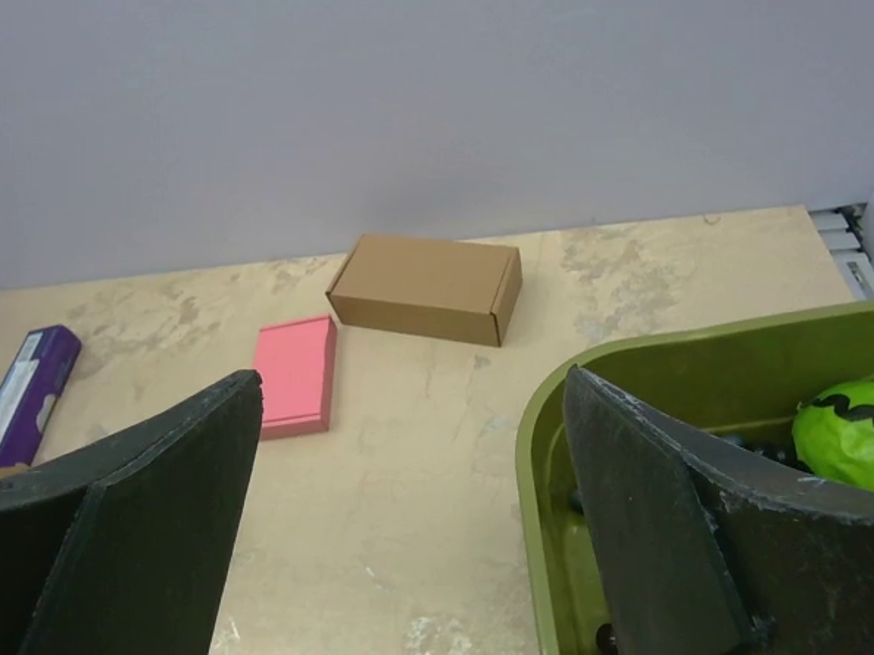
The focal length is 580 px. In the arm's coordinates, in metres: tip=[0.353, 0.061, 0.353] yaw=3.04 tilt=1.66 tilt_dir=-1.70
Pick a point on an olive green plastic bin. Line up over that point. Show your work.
Olive green plastic bin: at (737, 376)
Where the gripper would land: below the picture
Gap right in the picture ≈ 0.156 m
Gap up in the picture ≈ 0.130 m
Picture right, in the arm's axes = (cos(yaw), sin(yaw)) = (cos(3.04), sin(3.04)) = (-0.995, 0.101)
Picture up, in the arm's axes = (-sin(yaw), cos(yaw)) = (-0.101, -0.995)
Move = gap right × picture right + gap up × picture up = 0.156 × (-0.995, 0.101) + 0.130 × (-0.101, -0.995) = (-0.168, -0.114) m
New position = tip + move = (0.353, 0.061) + (-0.168, -0.114) = (0.185, -0.053) m
Length of the move = √((-0.168)² + (-0.114)²) = 0.203 m
Lined up already (within 0.02 m)? 0.203 ≥ 0.02, so no
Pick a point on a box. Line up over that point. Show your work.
Box: at (453, 290)
Where the gripper would land: below the picture
Gap right in the picture ≈ -0.027 m
Gap up in the picture ≈ 0.319 m
Picture right, in the arm's axes = (cos(yaw), sin(yaw)) = (cos(3.04), sin(3.04)) = (-0.995, 0.101)
Picture up, in the arm's axes = (-sin(yaw), cos(yaw)) = (-0.101, -0.995)
Move = gap right × picture right + gap up × picture up = -0.027 × (-0.995, 0.101) + 0.319 × (-0.101, -0.995) = (-0.005, -0.320) m
New position = tip + move = (0.353, 0.061) + (-0.005, -0.320) = (0.348, -0.259) m
Length of the move = √((-0.005)² + (-0.320)²) = 0.320 m
Lined up already (within 0.02 m)? 0.320 ≥ 0.02, so no
